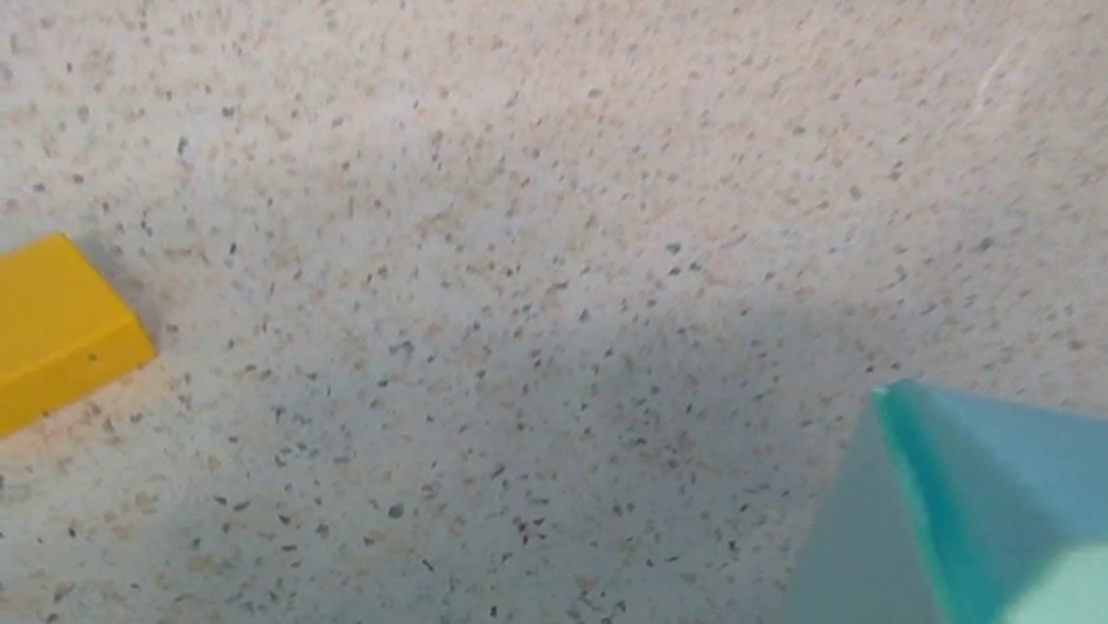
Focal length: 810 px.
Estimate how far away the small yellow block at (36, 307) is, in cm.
17.7
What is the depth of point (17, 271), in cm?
17.4
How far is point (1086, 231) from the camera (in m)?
0.285
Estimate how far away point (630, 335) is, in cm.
21.9
